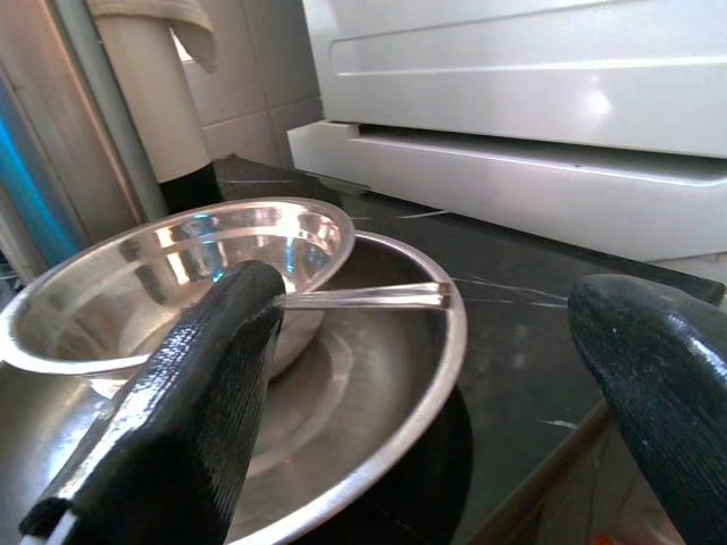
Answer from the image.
Relative to the camera, the surface at (356, 84) sits at a depth of 448 mm.
The white appliance @ (510, 92) and the steel bowl @ (172, 284) differ in depth, and the closer of them is the steel bowl.
The surface at (323, 44) appears at a camera distance of 464 mm.
The z-distance from the camera to the surface at (675, 274) is 232 mm.
